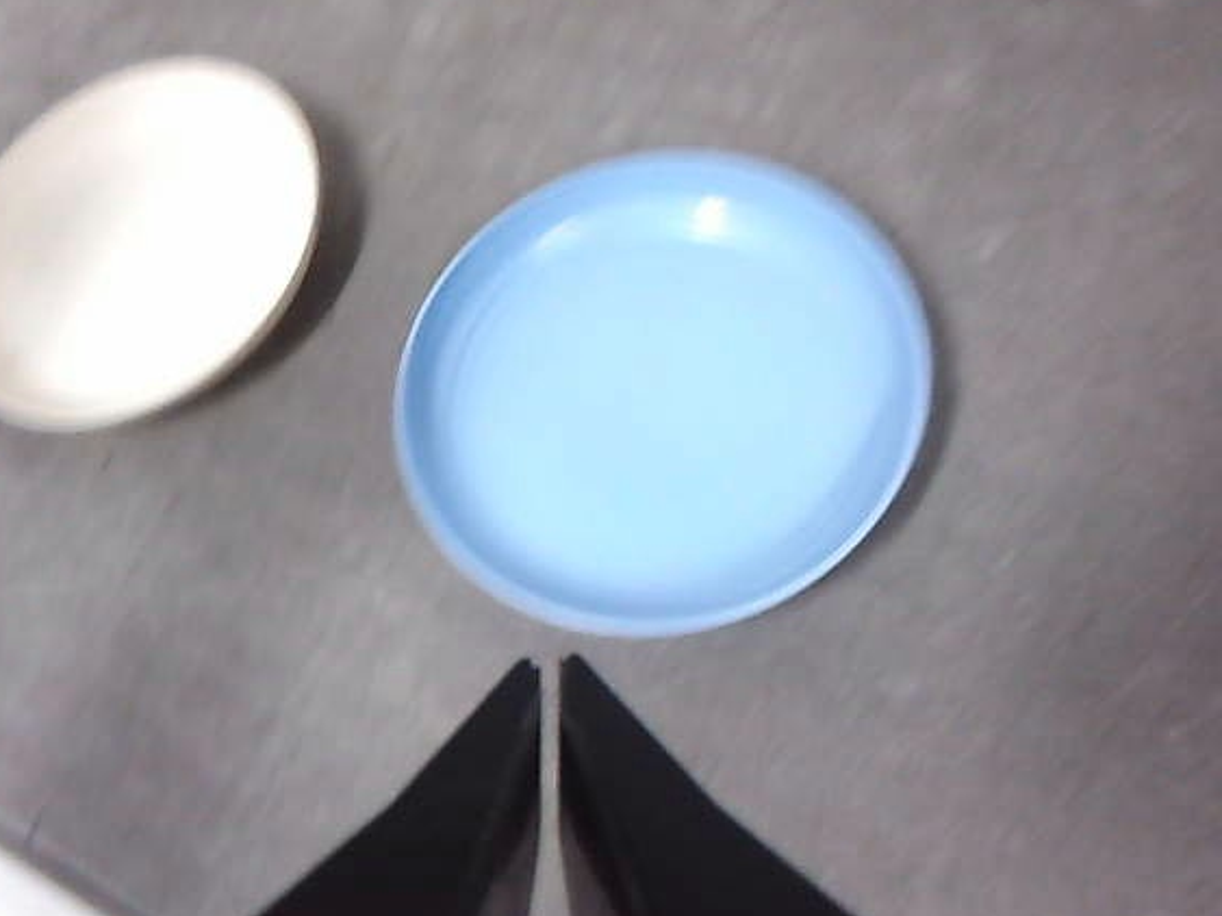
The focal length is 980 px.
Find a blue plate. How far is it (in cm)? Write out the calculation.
Pixel: (665, 380)
Endpoints: (396, 393), (930, 393)
Size in pixels = 930 - 396 = 534 px
Real size ≈ 20.1 cm
Distance = focal length · real size / size in pixels = 980 · 20.1 / 534 = 36.9 cm
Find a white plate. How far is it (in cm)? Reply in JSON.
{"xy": [133, 242], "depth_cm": 48.5}
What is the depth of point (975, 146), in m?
0.40
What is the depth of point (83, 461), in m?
0.45
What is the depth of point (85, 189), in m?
0.50
